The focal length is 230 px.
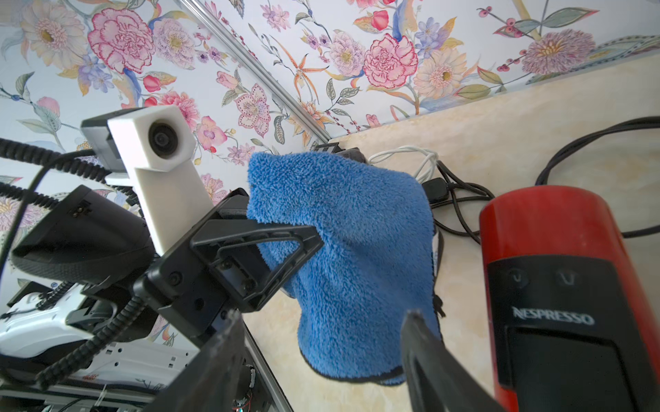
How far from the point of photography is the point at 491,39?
0.44 m

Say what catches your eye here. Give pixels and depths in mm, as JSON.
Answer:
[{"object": "fluffy blue cloth", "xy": [350, 242], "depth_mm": 127}]

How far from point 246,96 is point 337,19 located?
430 millimetres

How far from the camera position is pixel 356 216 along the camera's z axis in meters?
0.13

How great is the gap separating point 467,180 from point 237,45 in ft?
2.66

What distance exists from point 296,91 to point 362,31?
1.209 feet

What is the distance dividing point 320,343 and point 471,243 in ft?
1.14

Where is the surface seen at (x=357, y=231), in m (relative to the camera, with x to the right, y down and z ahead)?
(0.019, 0.018, 0.129)

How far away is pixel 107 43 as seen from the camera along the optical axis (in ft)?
2.07

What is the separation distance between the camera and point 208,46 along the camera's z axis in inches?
30.14

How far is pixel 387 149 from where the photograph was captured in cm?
65.7

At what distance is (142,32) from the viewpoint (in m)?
0.67

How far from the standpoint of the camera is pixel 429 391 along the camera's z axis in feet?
0.25

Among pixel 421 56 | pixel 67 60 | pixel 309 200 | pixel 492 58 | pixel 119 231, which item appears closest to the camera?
pixel 309 200

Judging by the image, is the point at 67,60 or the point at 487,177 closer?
the point at 487,177

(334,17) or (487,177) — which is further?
(334,17)

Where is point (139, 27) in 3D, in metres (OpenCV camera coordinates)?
(-0.530, -0.460, 0.666)

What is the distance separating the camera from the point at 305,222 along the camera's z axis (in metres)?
0.12
